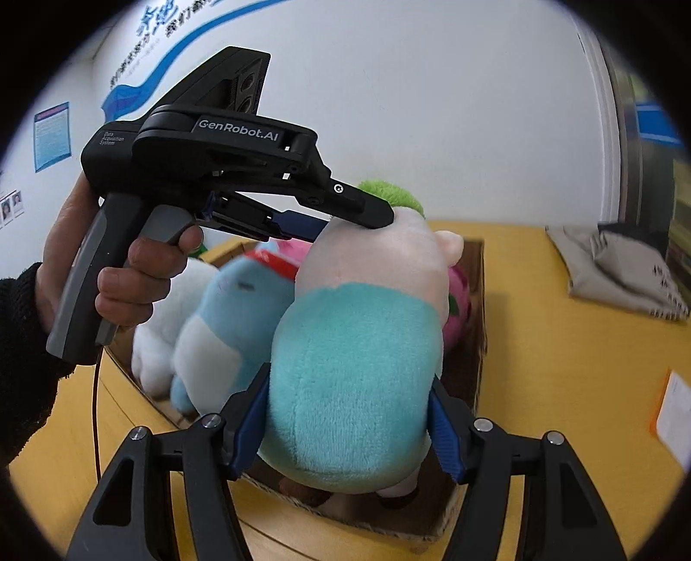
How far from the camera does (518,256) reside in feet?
1.482

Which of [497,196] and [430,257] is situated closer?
[430,257]

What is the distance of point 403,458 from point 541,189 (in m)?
0.779

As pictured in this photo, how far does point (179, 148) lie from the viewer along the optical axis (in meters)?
0.072

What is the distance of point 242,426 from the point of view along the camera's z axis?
74 millimetres

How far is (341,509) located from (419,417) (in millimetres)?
132

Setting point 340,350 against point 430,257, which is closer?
point 340,350

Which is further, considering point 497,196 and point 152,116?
point 497,196

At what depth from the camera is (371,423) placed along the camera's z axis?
0.286ft

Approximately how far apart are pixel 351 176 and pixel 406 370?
2.518ft

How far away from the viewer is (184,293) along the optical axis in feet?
0.904

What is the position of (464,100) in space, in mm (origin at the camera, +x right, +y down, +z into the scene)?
(312, -521, 506)

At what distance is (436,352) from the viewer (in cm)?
10.9

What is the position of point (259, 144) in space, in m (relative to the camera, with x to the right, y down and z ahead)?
(-0.030, -0.052, 0.076)

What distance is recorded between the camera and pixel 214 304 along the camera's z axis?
19.8 cm

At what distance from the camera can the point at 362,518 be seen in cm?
14.5

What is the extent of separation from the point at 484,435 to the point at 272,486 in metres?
0.189

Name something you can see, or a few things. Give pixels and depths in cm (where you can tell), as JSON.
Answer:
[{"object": "cardboard box", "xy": [475, 328]}, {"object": "white plush", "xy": [160, 336], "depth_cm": 26.7}]
